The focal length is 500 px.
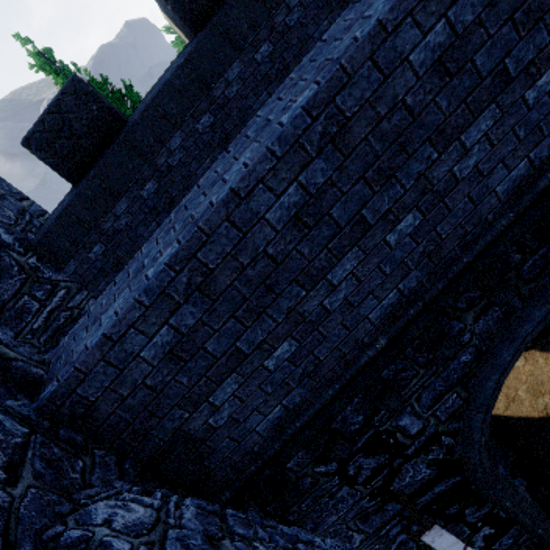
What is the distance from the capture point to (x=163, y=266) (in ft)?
15.8

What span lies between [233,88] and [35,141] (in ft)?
10.4

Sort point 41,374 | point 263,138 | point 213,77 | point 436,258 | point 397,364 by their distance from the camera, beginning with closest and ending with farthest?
1. point 263,138
2. point 41,374
3. point 436,258
4. point 397,364
5. point 213,77

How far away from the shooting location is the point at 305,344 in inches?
219

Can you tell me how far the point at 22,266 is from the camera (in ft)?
25.8

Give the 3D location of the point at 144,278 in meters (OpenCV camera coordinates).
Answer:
(-1.26, 0.06, 4.84)

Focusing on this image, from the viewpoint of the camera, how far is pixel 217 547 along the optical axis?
4.06 meters

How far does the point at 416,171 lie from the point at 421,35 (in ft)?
3.82

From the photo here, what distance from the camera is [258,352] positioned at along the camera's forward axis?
543cm

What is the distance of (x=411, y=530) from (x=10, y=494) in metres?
6.74

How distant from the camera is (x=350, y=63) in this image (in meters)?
4.68

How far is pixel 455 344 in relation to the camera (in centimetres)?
660

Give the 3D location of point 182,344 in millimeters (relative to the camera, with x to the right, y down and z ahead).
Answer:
(-972, 743, 5130)

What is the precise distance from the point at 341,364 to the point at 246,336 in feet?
4.14

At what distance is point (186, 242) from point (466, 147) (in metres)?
2.96

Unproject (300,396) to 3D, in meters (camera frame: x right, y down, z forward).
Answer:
(0.30, 1.46, 5.80)

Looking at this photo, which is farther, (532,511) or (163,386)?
(532,511)

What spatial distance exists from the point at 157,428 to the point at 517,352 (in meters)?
4.96

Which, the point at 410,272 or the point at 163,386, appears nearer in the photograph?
the point at 163,386

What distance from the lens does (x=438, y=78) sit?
4.96 metres

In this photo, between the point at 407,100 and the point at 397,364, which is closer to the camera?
the point at 407,100

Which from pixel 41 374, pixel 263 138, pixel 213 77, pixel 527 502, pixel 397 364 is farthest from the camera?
pixel 527 502

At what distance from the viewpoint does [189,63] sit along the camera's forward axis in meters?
7.68
